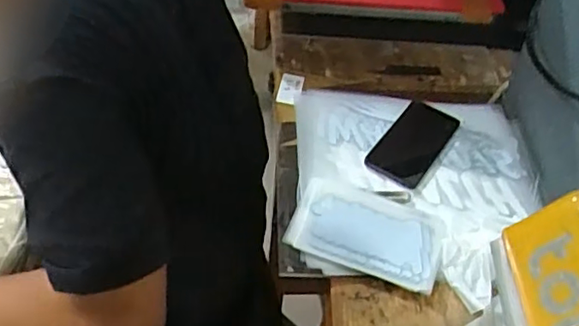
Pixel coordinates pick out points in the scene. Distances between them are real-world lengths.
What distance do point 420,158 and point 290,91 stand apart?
0.21 metres

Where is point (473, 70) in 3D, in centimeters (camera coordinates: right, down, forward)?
(28.4, -14.2, 93.0)

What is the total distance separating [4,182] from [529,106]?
741 millimetres

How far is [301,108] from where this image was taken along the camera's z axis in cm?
84.2

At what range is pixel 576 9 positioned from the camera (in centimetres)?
73.3

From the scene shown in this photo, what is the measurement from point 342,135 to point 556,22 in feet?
1.03

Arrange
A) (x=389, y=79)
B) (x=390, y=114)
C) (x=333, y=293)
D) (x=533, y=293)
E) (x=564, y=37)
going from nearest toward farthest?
(x=533, y=293)
(x=333, y=293)
(x=564, y=37)
(x=390, y=114)
(x=389, y=79)

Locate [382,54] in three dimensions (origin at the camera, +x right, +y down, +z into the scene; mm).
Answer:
(148, -173, 959)

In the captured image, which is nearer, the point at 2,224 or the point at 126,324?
the point at 126,324

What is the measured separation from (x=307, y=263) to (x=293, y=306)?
765 millimetres

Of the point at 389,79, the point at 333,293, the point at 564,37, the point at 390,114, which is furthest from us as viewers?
the point at 389,79

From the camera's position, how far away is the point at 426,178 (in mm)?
757

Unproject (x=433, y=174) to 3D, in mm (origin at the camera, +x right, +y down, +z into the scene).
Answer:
(184, 15, 766)

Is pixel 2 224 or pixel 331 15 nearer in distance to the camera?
pixel 2 224

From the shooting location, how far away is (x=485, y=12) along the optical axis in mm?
870

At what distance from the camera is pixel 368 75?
0.90m

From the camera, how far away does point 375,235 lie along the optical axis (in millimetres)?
686

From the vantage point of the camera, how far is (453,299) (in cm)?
65.0

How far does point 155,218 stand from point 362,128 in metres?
0.31

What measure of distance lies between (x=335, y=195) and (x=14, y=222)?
16.53 inches

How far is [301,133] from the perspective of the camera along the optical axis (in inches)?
31.78

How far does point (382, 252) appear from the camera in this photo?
67.1cm

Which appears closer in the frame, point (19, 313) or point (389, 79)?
point (19, 313)
